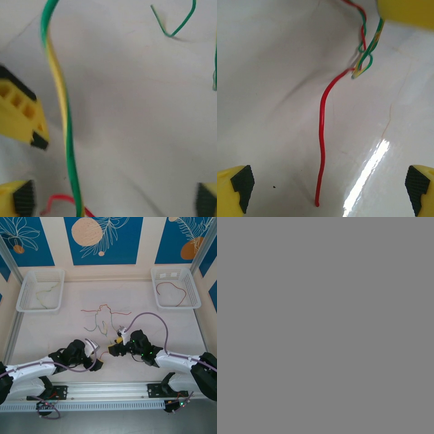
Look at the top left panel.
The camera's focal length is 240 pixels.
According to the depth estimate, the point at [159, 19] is 274 mm from the camera.
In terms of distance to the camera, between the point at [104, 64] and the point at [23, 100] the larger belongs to the point at [104, 64].
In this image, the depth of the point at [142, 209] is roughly 179 mm.
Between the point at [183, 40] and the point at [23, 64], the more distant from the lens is the point at [23, 64].
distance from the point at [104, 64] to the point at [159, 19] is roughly 80 mm
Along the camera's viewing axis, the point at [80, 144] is 233 mm out.
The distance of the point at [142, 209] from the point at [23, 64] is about 262 mm.
